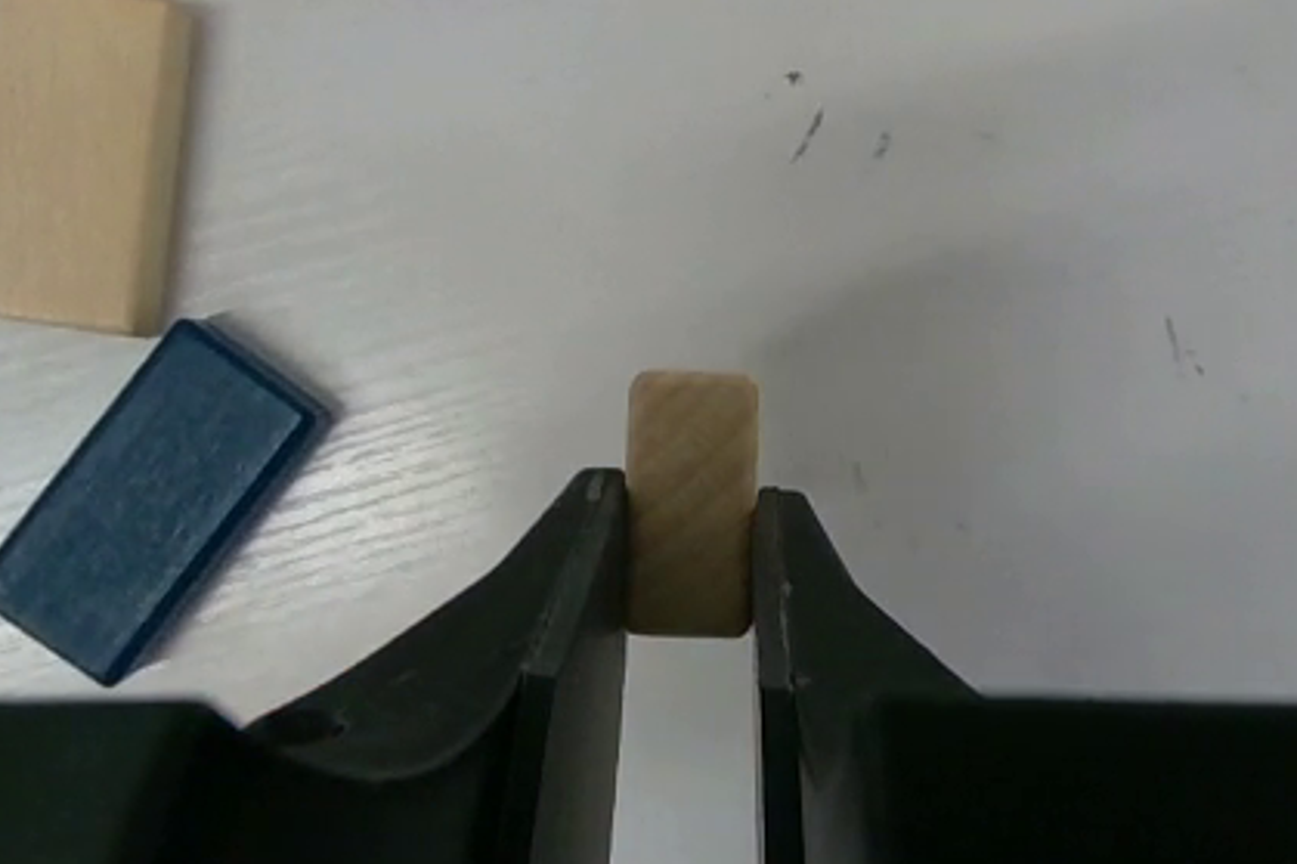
- Ignore everything else; how wide is the blue block at (205,432), in centimeters?
- 3.1 centimetres
- Report the longest visible dimension of the blue block at (205,432). Measure in centimeters.
- 6.1 centimetres
- Distance of the small pale block at (69,230) from the lens, in centimeters?
- 20.7 centimetres
